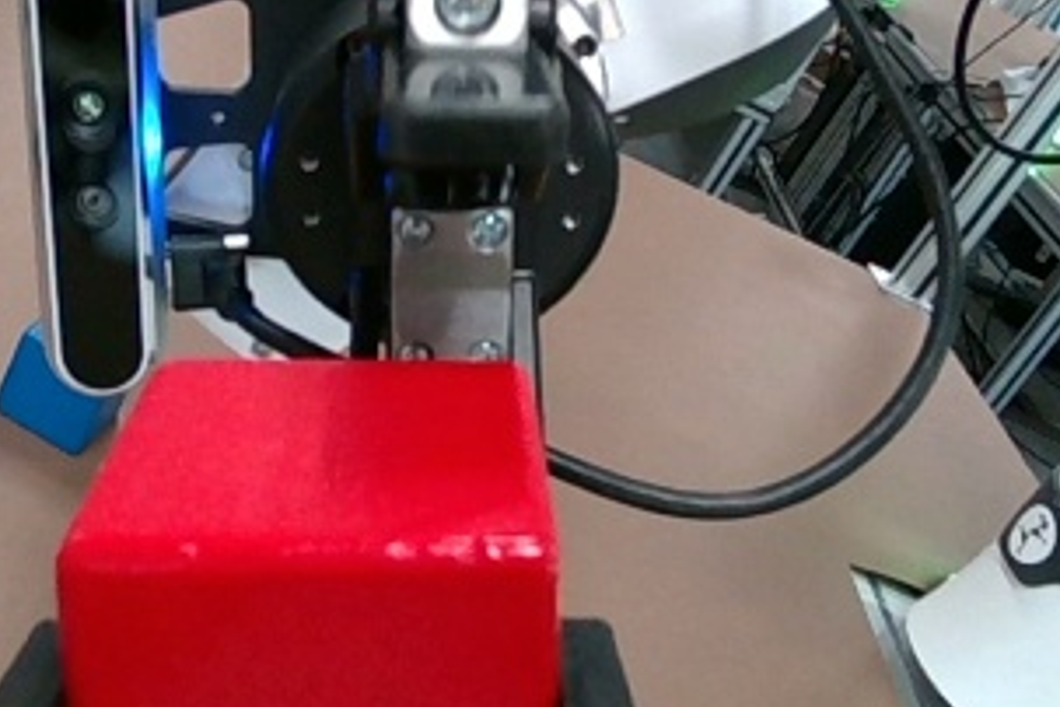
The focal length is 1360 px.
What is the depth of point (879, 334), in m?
1.387
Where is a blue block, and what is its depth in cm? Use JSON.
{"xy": [36, 411], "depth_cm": 68.2}
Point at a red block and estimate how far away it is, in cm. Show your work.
Location: (309, 547)
Edge pixels: (64, 658), (557, 658)
Apparent size = 557 - 64 = 493 px
True size: about 4.9 cm
Depth = focal length * true size / apparent size = 1360 * 4.9 / 493 = 13.5 cm
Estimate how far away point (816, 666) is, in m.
0.829
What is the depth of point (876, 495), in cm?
107.0
